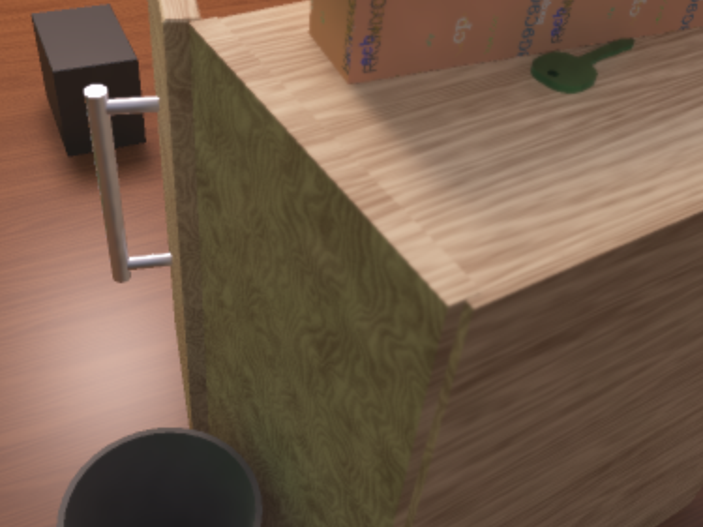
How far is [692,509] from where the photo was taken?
51.6 cm

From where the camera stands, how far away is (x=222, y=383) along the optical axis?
41.0 centimetres

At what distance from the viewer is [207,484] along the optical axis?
0.415 meters

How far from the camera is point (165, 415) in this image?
530 mm

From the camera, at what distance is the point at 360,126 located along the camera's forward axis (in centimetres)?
25.7

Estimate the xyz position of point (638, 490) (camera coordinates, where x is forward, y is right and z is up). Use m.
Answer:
(0.422, 0.145, -0.115)

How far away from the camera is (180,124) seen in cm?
32.6

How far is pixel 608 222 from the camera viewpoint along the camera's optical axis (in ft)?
0.768

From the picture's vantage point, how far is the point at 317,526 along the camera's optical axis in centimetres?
35.0
